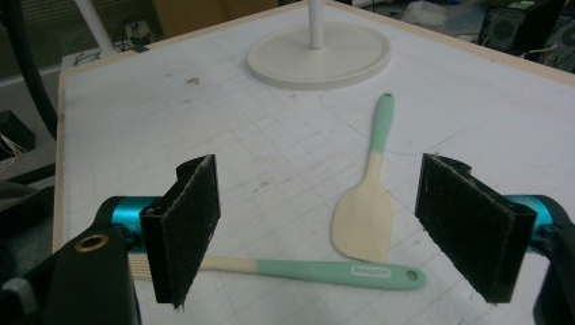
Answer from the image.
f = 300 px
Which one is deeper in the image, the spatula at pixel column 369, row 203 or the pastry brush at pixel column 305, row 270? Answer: spatula
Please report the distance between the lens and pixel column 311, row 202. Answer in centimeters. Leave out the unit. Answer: 23.5
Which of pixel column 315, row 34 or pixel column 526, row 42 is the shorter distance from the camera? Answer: pixel column 315, row 34
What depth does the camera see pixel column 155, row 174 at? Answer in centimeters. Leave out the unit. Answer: 27.9
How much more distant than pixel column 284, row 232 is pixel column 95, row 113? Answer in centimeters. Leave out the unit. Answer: 16.3
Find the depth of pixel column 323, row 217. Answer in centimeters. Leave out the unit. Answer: 22.3
